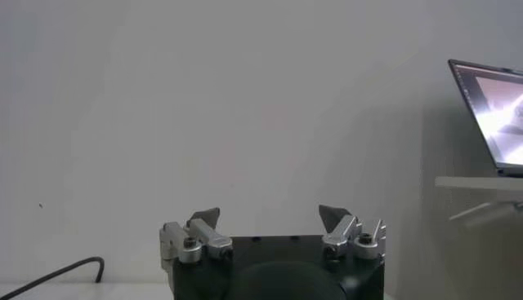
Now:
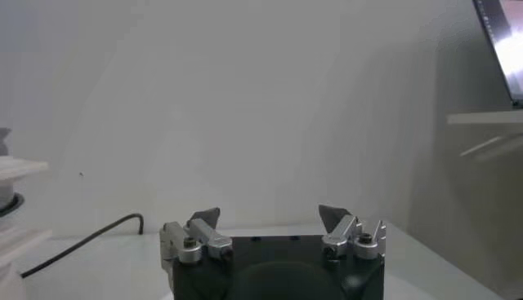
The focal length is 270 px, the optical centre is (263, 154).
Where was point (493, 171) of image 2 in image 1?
[479, 239]
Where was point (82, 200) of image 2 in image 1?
[36, 237]
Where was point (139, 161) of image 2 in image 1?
[111, 196]
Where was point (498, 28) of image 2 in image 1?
[477, 100]
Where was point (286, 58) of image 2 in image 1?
[279, 107]
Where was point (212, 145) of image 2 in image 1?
[194, 187]
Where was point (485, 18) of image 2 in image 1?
[465, 90]
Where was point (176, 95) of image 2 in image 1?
[163, 132]
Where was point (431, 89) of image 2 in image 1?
[417, 151]
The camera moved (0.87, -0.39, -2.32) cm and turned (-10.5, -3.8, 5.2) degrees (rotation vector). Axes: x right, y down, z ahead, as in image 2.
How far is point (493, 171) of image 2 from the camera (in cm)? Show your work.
Same point in image 1: (479, 239)
Lens distortion: small
With the camera's turn undone = (479, 239) rotated by (10.5, 3.8, -5.2) degrees = (507, 170)
Disparity in x = 507 - 493 = 14 px
Pixels from centre = 507 - 263 = 244 px
Depth = (focal length × move right - pixels from centre × move ahead) / disparity = (270 × 0.87 - 244 × (-2.32)) / 14 = (234.9 - (-566.08)) / 14 = 800.98 / 14 = 57.2 cm
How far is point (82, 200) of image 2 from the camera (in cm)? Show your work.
Same point in image 1: (36, 237)
Lens distortion: small
With the camera's turn undone = (36, 237) rotated by (10.5, 3.8, -5.2) degrees = (79, 200)
Disparity in x = 79 - 82 = -3 px, too small to triangulate
Depth ≈ 54.0 cm
